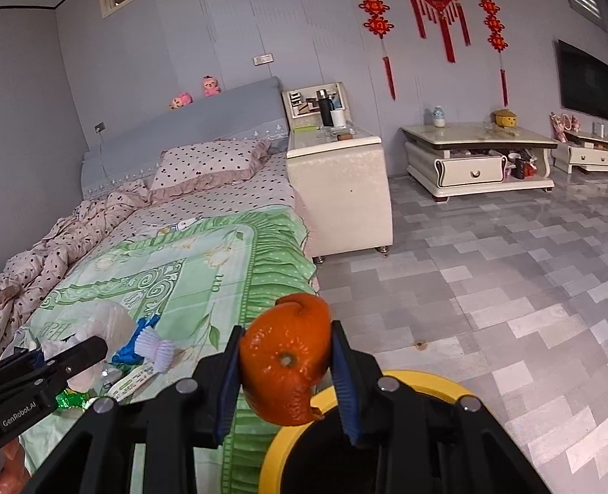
> I'd like the distance from the camera to point <87, 113>.
6.5 ft
> What distance separates point <278, 114> from the camera?
6.1 ft
> Looking at this photo, what's the depth of point <202, 431>?
0.2 ft
> Estimate depth: point <253, 149>.
5.7 ft
> please estimate depth for point <489, 122>
6.9 ft
> How far back from the lens is point <273, 36>?
5.9 ft
